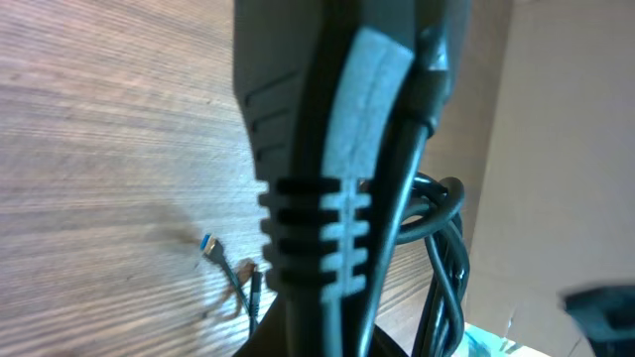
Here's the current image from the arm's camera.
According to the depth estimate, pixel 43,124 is 0.171 m from the camera.
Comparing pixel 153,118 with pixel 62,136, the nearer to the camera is pixel 62,136.
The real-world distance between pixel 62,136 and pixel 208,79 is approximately 0.098 m.
